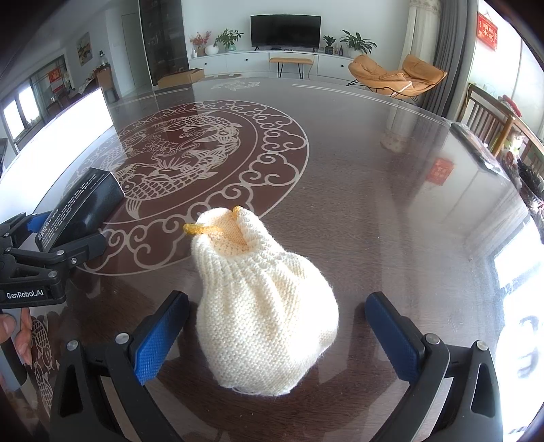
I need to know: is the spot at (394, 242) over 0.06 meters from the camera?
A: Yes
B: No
A
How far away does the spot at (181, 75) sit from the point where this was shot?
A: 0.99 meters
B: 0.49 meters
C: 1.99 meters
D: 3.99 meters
C
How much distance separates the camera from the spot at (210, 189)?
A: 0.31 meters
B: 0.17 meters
B
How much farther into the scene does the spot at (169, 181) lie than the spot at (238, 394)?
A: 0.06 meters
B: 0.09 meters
B
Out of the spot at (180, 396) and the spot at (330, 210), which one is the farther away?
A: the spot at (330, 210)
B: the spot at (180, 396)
A
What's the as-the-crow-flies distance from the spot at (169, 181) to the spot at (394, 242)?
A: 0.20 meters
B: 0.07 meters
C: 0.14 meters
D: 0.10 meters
A
